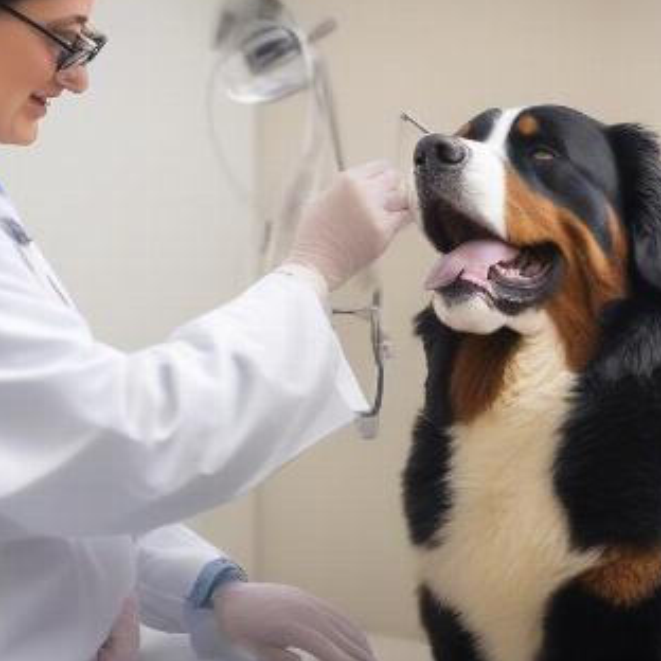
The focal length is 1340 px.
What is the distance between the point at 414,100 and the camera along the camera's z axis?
2589 millimetres

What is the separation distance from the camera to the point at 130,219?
10.3 feet

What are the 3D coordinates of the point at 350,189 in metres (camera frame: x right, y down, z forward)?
(0.02, -0.13, 1.19)

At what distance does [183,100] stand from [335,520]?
1.08 metres

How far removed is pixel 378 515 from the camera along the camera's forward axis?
2.75 metres

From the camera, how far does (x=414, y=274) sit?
231 cm

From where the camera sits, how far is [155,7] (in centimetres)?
315

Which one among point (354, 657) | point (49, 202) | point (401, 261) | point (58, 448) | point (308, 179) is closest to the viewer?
point (58, 448)

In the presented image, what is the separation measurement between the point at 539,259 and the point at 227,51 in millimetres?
778

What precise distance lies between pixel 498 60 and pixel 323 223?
1.48 metres

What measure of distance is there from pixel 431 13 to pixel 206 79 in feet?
2.53

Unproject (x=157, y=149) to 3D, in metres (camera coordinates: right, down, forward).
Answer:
(-0.41, -0.43, 3.19)

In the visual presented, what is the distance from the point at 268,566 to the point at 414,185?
2.16m

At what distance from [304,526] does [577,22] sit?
49.0 inches

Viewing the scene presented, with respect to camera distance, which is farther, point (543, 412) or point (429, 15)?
point (429, 15)

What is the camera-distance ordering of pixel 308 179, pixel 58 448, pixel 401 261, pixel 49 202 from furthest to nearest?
pixel 49 202 → pixel 401 261 → pixel 308 179 → pixel 58 448

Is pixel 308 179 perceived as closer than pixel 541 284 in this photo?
No

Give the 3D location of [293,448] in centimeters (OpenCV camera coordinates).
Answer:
(-3, 9, 109)

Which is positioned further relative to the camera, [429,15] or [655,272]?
[429,15]

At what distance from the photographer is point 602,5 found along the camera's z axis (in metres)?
2.68

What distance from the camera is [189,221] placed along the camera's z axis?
10.8ft

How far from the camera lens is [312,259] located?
1206mm

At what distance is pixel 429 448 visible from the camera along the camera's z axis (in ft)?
4.01
